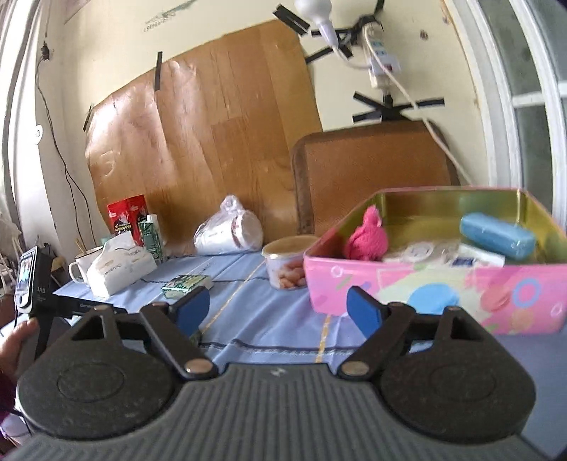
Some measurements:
(1) Compute the depth of the blue soft roll seen at <498, 236> in camera coordinates. Report lengths in meters. Return JSON.
Solution: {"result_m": 0.264}
(2) Need to know the nearer one: the worktop seen at <248, 326> or the pink open-topped tin box seen at <436, 280>. Return JSON.
Solution: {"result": "pink open-topped tin box"}
(3) For this image, is pixel <390, 111> less than 0.3 m away from the camera? Return JSON.
Solution: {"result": false}
(4) Find the distance between pixel <153, 105> and the camera. Report lengths in meters. Return JSON.
Solution: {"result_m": 0.619}
(5) Is pixel <401, 213> nearer to the camera than pixel <218, 61>, or the other way round? Return JSON.
Solution: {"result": "pixel <401, 213>"}
(6) In this picture, how far from the camera is pixel <232, 7>? Report lengths in meters. Return JSON.
Solution: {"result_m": 0.499}
